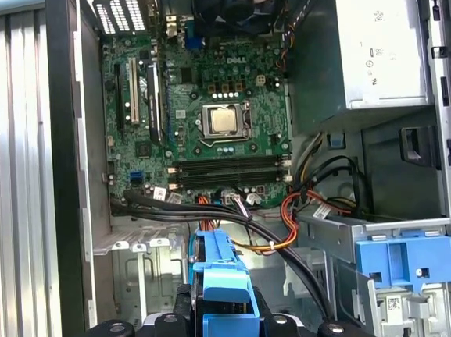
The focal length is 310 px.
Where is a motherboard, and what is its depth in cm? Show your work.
Pixel: (196, 118)
Edges: (105, 118), (287, 123)
Size in pixels = √((287 − 105)² + (123 − 118)²) = 182 px
Physical size ≈ 24.5 cm
Distance from the camera = focal length × physical size ÷ size in pixels = 310 × 24.5 ÷ 182 = 41.7 cm
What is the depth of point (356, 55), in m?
0.281
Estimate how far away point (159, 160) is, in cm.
41.1
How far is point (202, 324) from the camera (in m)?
0.114
